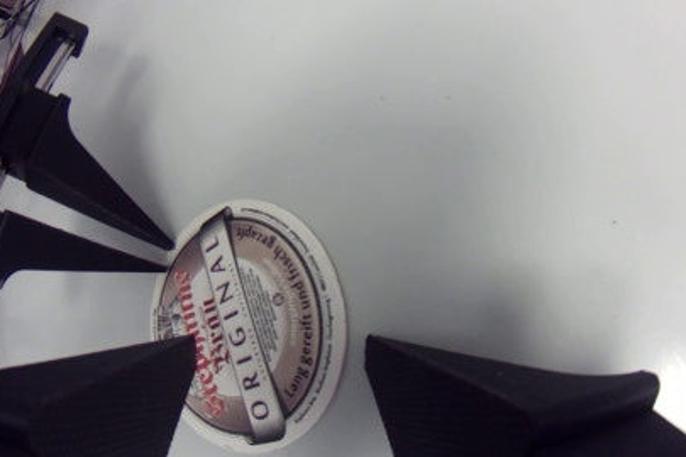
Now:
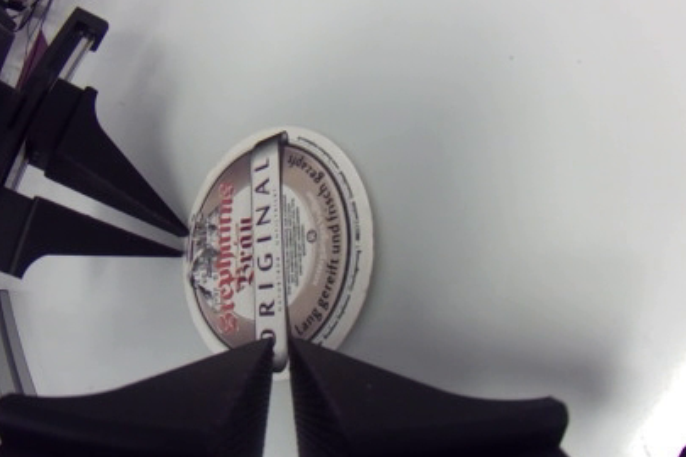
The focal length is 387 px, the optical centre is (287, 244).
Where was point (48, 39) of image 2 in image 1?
[25, 47]
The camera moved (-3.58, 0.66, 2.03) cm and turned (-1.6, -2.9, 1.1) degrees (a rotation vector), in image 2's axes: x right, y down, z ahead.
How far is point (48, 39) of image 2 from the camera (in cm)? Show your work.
Match in image 1: (25, 47)
Lens distortion: too large to triangulate
Estimated depth ≈ 50.6 cm
